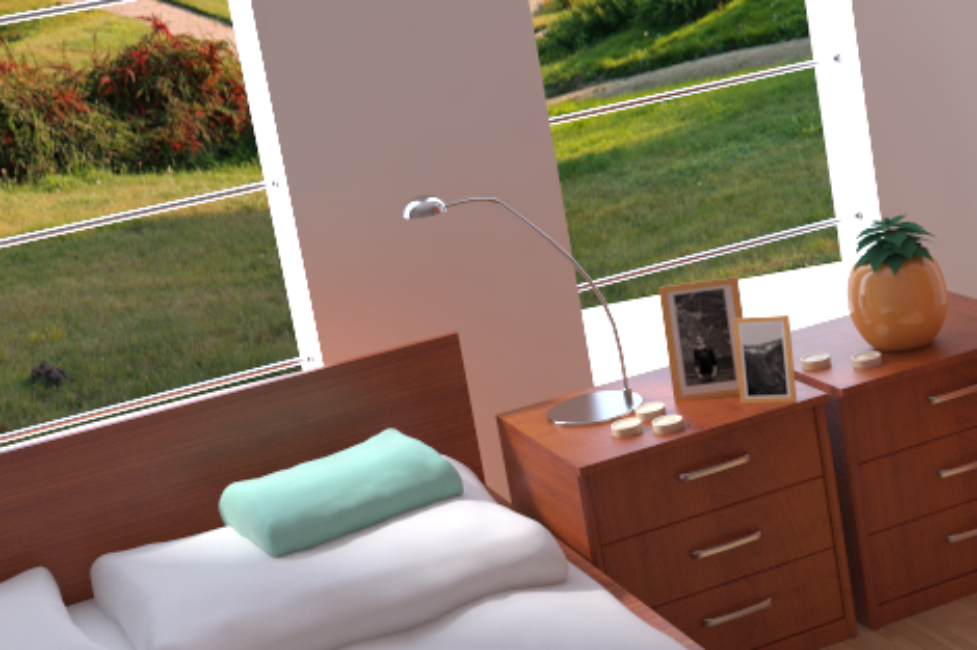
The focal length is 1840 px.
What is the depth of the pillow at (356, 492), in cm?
288.6
